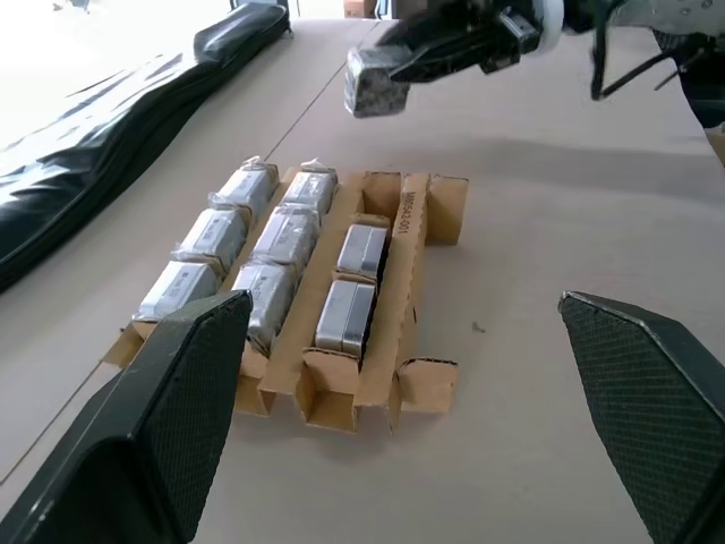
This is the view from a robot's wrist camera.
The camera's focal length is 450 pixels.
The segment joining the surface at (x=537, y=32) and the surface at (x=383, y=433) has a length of 26.3 cm.
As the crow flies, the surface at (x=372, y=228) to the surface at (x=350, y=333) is 7.8 cm.
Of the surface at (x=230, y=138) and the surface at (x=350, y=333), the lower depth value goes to the surface at (x=350, y=333).
